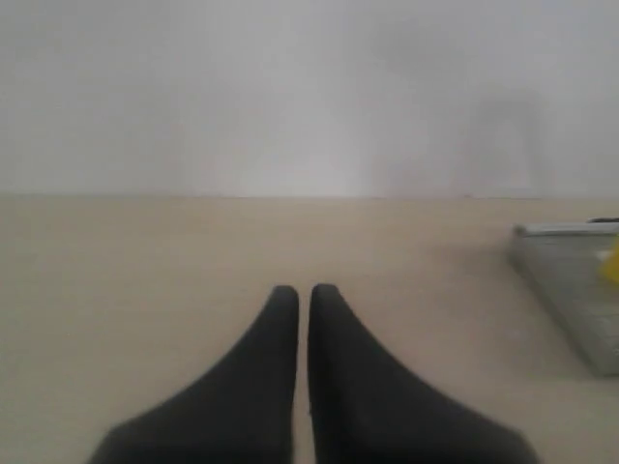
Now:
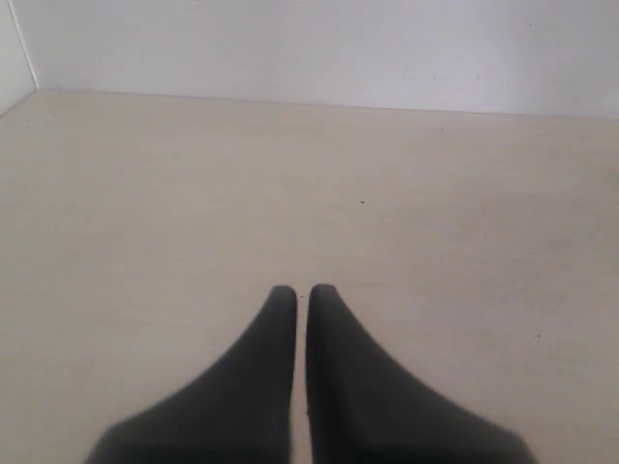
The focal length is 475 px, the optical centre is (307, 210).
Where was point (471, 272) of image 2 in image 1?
hidden
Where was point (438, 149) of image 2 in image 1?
[312, 236]
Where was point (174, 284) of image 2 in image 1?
[94, 380]
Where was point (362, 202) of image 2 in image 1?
[251, 289]
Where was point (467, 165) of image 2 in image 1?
[334, 250]
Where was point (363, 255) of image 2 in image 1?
hidden
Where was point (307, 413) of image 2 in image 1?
on the gripper
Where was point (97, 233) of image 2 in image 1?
[21, 339]
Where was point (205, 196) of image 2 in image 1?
[117, 295]
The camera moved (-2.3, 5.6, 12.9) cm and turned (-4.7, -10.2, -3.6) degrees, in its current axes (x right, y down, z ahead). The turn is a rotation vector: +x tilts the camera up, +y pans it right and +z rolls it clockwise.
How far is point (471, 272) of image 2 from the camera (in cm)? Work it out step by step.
Match in image 1: hidden, so can't triangulate
Estimated depth ≈ 39.0 cm
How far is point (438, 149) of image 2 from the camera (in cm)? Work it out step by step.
Match in image 1: (312, 236)
Lens distortion: small
Without the rotation = (312, 236) rotated by (4.7, 10.2, 3.6) degrees = (397, 200)
Shift in y = 200 - 149 = 51 px
Pixels from centre = 200 - 210 = -10 px
Depth = (focal length × move down - pixels from centre × move ahead) / shift = (475 × 5.6 - (-10) × 12.9) / 51 = (2660 - (-129)) / 51 = 2789 / 51 = 54.7 cm
